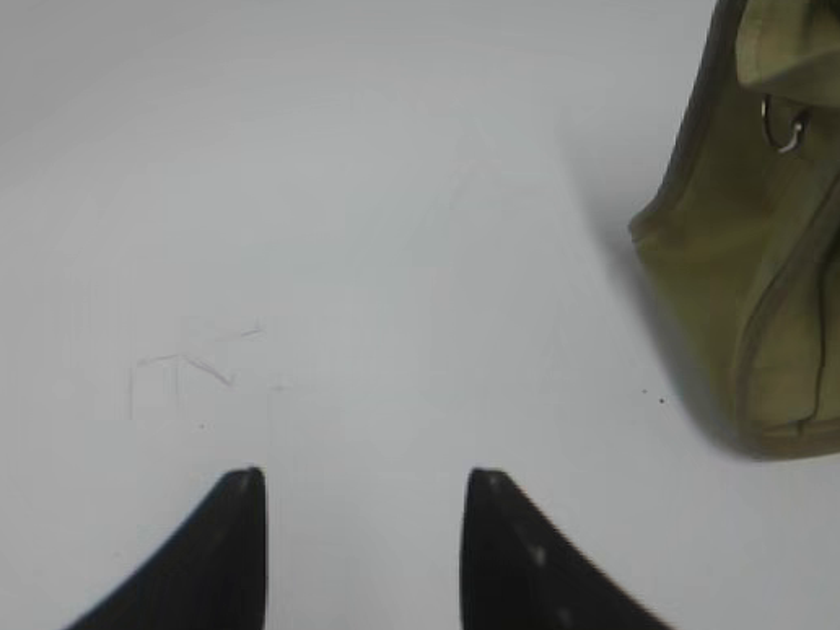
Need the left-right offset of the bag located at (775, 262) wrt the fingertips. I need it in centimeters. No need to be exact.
right 16 cm

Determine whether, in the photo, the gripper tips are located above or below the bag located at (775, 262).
below

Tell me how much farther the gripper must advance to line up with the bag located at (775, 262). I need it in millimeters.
about 190 mm

